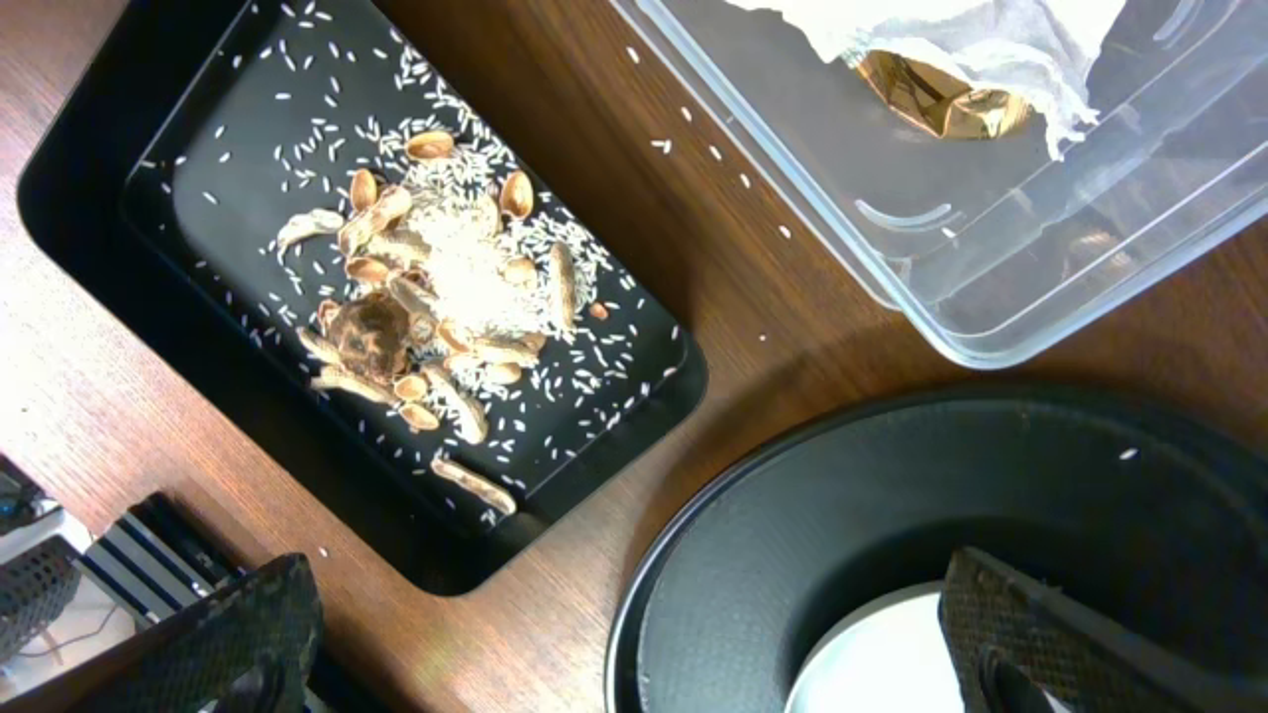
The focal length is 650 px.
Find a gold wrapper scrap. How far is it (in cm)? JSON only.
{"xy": [953, 109], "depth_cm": 23.3}
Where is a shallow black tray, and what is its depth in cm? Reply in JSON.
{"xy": [125, 224], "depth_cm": 31.7}
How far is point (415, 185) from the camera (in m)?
0.29
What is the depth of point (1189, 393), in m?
0.29
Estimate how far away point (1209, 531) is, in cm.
30.0
